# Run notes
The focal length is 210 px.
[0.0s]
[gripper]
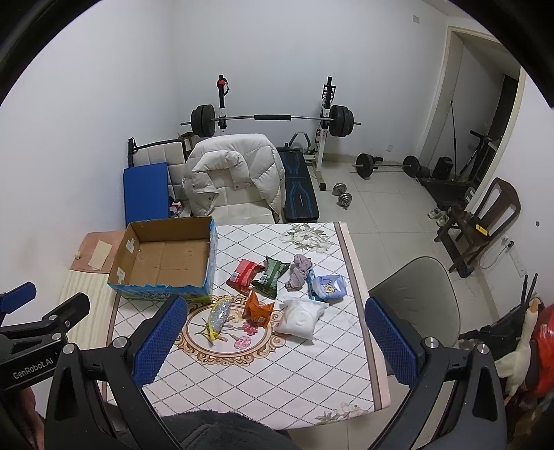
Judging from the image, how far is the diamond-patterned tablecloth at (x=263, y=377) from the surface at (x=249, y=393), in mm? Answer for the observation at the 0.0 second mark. Roughly 57 mm.
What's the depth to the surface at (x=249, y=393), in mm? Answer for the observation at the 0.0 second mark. About 415 mm.
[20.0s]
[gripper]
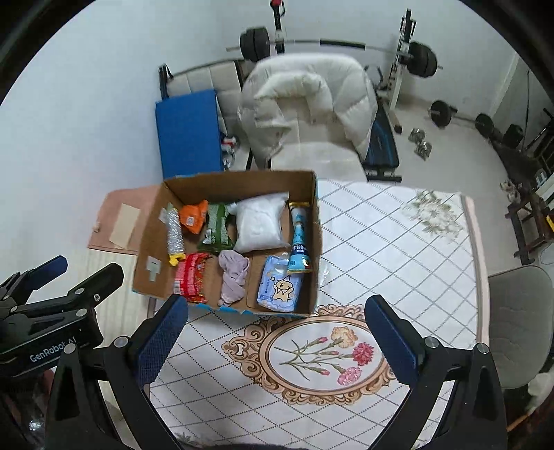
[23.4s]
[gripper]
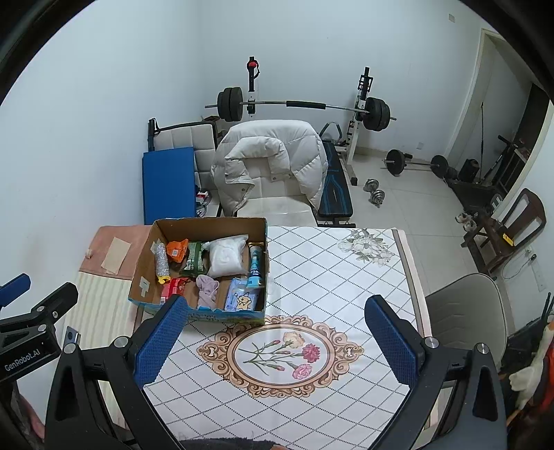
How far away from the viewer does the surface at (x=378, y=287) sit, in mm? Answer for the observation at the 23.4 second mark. The depth is 537 mm.
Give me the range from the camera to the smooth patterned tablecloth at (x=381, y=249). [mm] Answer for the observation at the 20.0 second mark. Close to 404 mm.
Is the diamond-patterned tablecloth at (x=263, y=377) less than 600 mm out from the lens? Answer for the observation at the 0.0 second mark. yes
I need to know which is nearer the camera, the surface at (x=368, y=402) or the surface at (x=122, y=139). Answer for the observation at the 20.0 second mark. It looks like the surface at (x=368, y=402) is nearer.
